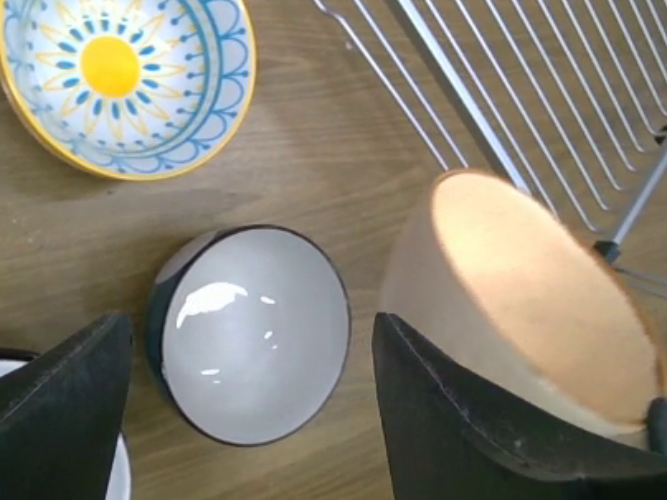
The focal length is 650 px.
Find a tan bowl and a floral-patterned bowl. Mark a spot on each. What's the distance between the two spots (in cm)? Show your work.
Tan bowl: at (489, 276), depth ≈ 25.6 cm
Floral-patterned bowl: at (126, 45), depth ≈ 33.2 cm
Difference in the image plane ≈ 19.9 cm
Depth difference = 33.2 - 25.6 = 7.6 cm
Straight-line distance = √(difference in the image plane² + depth difference²) = √(19.9² + 7.6²) = 21.3 cm
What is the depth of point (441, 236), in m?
0.208
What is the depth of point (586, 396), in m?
0.213
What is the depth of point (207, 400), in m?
0.349
